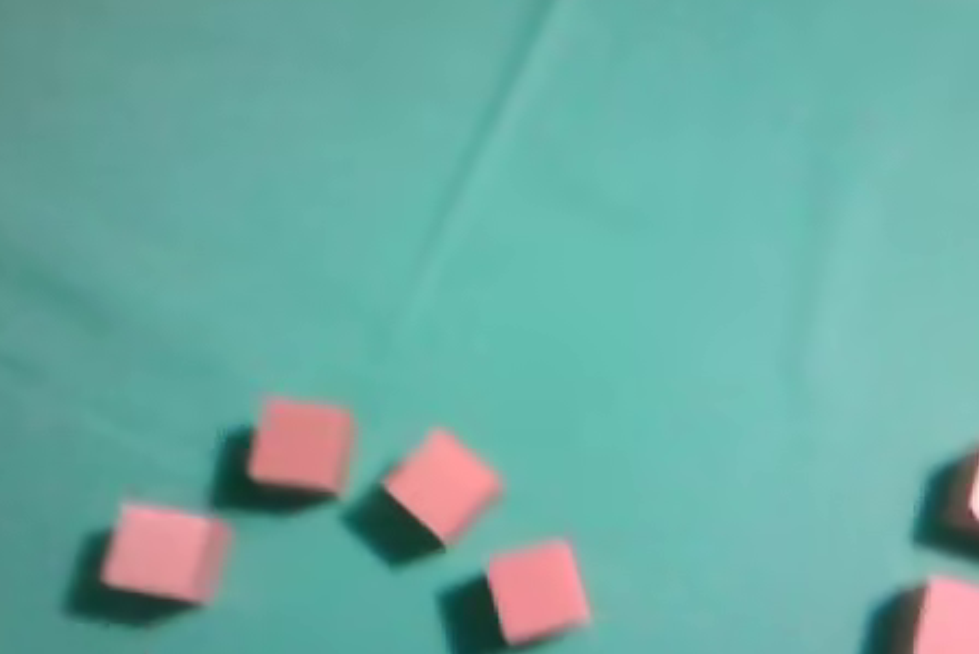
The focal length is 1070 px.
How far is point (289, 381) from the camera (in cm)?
41.8
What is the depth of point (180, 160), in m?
0.447
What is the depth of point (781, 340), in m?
0.421
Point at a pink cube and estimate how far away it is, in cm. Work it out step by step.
Pixel: (167, 554)
Edges: (112, 542), (222, 564)
Span in pixels = √((222 - 112)² + (564 - 542)²) = 112 px
Actual span ≈ 3.8 cm
Depth = focal length × actual span / span in pixels = 1070 × 3.8 / 112 = 36.3 cm
